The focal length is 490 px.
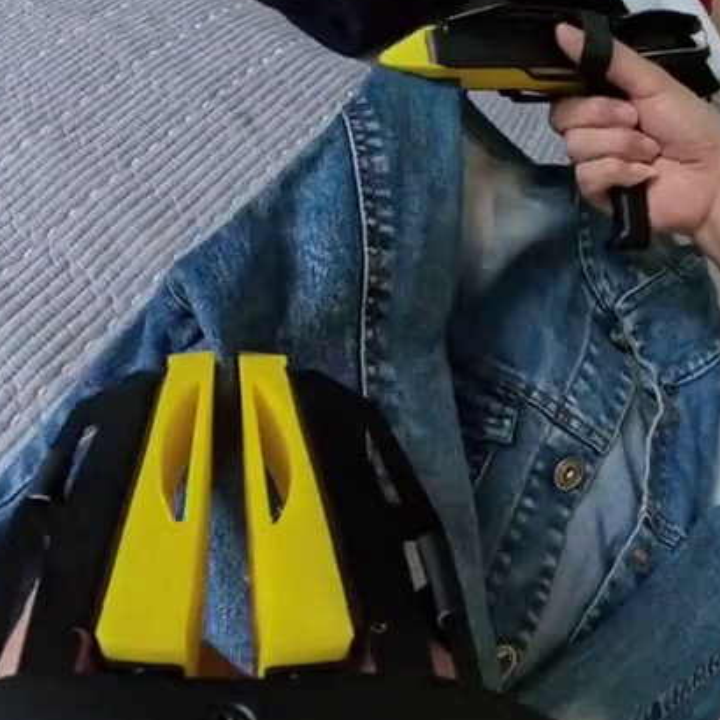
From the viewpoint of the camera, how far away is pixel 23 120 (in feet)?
0.90

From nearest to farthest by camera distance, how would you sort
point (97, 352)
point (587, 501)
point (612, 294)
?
point (97, 352)
point (587, 501)
point (612, 294)

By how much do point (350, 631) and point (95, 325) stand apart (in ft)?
0.80

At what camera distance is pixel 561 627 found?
27.4 cm

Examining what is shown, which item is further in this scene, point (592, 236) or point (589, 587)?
point (592, 236)

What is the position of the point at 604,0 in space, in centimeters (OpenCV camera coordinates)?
(34.2, -44.0, 50.4)

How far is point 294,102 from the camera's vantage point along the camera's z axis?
363 millimetres

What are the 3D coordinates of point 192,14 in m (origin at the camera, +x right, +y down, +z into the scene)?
(-0.138, -0.318, 0.367)

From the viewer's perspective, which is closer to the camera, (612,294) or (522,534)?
(522,534)

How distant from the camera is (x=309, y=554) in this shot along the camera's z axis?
7.5 cm

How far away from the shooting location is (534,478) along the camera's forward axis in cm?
29.3

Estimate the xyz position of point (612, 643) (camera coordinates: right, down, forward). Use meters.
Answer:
(0.173, 0.181, 0.279)

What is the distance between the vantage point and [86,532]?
6.8cm

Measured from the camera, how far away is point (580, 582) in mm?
287

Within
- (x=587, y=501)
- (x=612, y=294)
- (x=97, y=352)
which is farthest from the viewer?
(x=612, y=294)

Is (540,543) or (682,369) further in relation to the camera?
(682,369)

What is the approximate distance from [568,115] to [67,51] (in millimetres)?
376

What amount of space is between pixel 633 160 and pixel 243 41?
1.075 feet

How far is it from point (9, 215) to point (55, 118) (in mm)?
91

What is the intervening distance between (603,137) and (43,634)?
12.29 inches

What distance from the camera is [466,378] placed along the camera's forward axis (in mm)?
300

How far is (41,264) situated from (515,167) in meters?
0.34

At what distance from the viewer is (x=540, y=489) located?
0.958ft
